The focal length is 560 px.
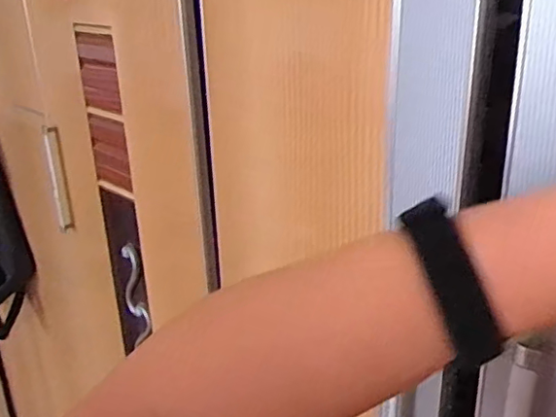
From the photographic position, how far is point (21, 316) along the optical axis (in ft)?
4.513

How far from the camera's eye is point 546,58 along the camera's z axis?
29.8 centimetres

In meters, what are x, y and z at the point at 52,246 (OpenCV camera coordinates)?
(-0.523, 0.086, 1.328)

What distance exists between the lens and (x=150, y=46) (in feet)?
2.225

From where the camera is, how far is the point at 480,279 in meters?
0.220

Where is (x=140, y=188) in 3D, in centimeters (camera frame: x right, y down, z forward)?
(-18.4, -2.8, 76.2)

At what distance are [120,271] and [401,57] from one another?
657mm

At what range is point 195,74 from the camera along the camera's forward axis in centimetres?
61.3

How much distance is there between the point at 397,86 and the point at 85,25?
1.857 ft

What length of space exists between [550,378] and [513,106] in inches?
6.78

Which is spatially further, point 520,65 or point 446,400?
point 446,400

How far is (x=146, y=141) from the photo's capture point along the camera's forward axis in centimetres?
73.7

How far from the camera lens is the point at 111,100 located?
872mm

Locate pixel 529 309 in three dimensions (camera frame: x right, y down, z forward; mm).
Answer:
(98, 39, 220)

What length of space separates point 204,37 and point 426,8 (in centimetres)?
30.1

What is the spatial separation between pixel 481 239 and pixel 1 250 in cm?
131.1

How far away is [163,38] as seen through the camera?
2.241ft

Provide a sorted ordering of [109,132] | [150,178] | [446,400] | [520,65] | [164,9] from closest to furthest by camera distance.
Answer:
[520,65] < [446,400] < [164,9] < [150,178] < [109,132]

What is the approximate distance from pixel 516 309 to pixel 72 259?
131.0 centimetres

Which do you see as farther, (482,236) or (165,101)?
(165,101)

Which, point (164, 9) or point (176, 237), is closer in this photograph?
point (164, 9)

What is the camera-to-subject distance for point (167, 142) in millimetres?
750

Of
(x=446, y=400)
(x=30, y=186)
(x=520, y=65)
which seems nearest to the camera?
(x=520, y=65)
